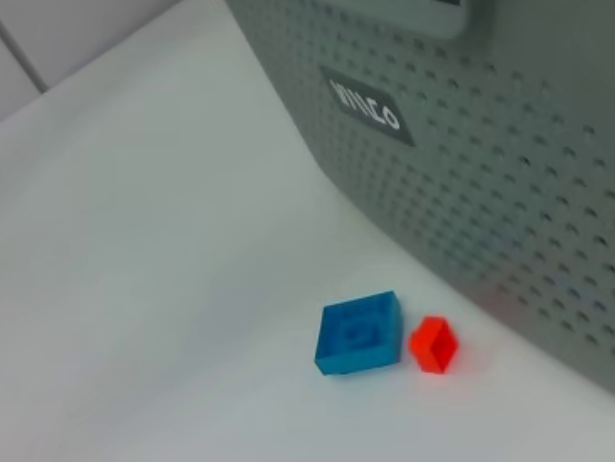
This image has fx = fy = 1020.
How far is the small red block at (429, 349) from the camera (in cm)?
38.5
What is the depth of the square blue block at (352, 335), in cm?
41.5
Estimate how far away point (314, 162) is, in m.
0.528
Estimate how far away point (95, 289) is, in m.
0.532
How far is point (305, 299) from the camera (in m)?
0.452
